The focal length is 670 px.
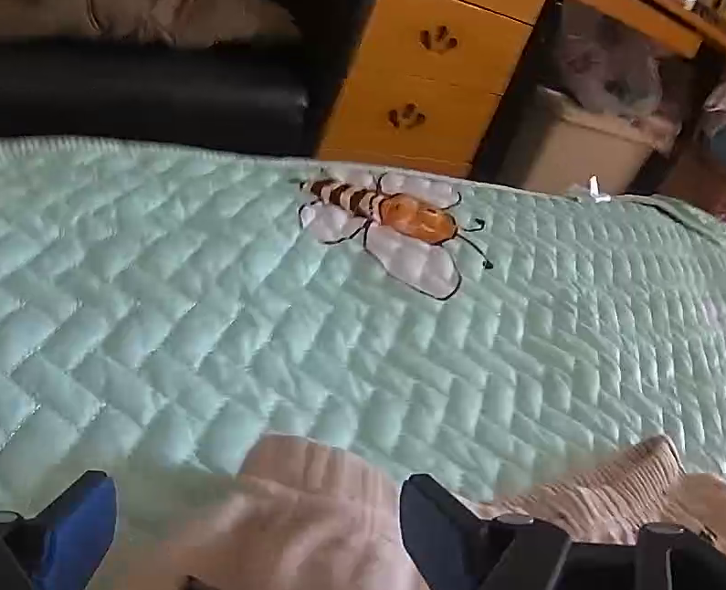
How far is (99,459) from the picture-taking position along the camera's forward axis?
208 mm

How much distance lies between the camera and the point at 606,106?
70.62 inches

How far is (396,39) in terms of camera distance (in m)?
1.10

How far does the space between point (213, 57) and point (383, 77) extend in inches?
15.27

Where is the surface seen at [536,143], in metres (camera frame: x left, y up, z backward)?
(-0.475, 0.406, -1.773)

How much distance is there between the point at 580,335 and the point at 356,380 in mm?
171

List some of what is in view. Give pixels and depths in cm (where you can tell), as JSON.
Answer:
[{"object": "white garment", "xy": [286, 567]}, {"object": "green quilted bed", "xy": [76, 312], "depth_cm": 24.9}]

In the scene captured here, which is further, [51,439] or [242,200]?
[242,200]

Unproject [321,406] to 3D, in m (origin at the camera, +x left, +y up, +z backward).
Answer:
(0.016, -0.045, -0.271)

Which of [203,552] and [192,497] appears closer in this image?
[203,552]

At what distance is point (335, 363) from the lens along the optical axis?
293mm

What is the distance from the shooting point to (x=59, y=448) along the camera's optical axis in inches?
8.04

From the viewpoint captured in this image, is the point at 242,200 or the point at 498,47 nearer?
the point at 242,200

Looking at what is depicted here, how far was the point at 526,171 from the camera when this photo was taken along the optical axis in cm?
181.5

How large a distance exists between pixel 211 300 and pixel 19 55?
1.876 feet

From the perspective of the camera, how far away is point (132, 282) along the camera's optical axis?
0.27 meters

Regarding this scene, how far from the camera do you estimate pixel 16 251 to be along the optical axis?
25.9cm

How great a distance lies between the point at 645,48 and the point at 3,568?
7.055ft
